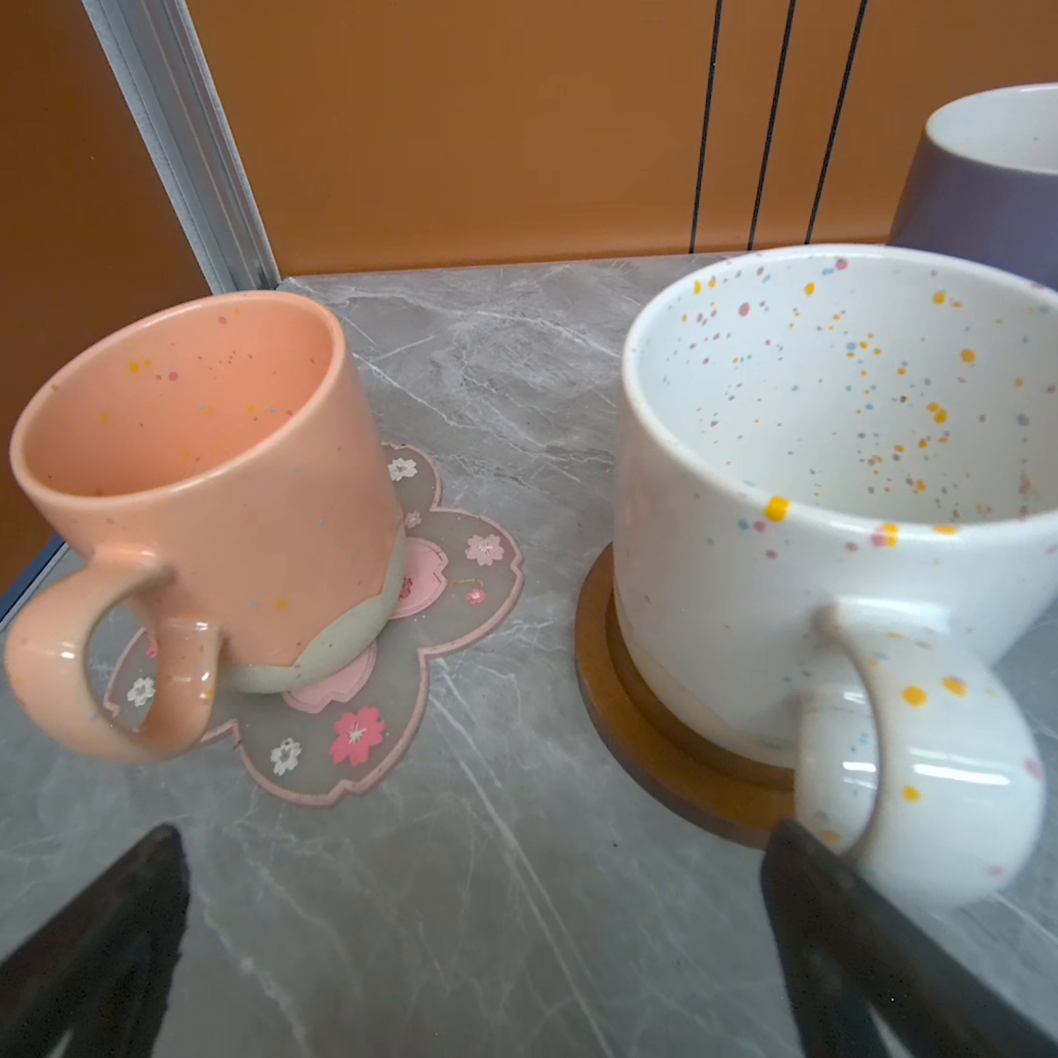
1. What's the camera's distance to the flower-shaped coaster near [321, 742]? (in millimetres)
190
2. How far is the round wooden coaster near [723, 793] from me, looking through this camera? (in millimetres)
154
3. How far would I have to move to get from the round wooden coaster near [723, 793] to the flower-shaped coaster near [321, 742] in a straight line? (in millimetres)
119
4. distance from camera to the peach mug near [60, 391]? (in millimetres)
170
